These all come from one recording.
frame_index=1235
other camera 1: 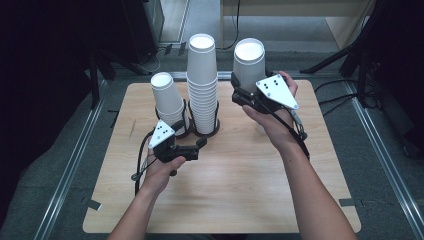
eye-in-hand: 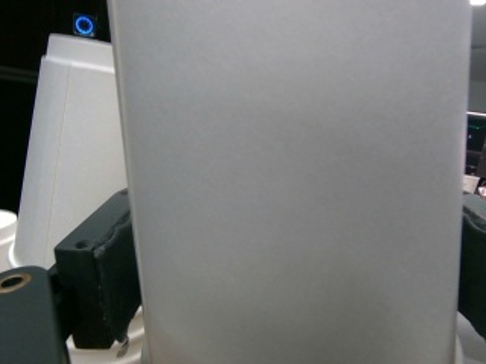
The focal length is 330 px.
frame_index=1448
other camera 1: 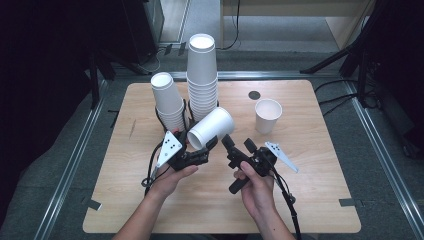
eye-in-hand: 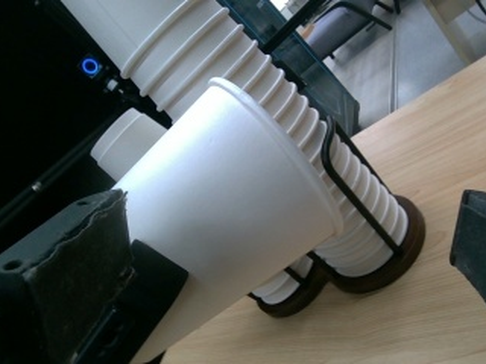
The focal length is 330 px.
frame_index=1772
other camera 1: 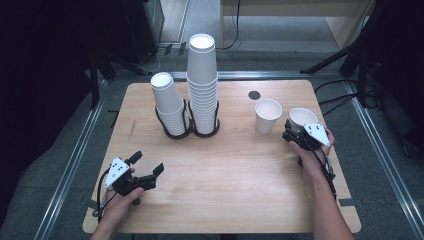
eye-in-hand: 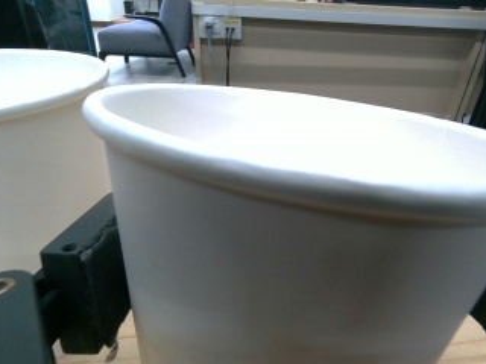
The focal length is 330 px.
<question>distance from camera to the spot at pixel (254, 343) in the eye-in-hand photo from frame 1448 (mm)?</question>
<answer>Around 355 millimetres.</answer>
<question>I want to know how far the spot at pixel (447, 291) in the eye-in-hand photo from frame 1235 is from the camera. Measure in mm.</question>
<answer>Around 58 millimetres.</answer>
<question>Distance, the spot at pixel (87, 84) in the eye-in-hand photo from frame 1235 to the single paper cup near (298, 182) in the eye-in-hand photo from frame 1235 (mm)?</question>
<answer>Around 125 millimetres.</answer>
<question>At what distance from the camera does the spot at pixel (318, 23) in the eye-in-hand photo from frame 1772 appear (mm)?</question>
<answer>Around 1325 millimetres.</answer>
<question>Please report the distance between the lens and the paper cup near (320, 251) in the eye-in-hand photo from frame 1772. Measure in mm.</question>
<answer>Around 48 millimetres.</answer>
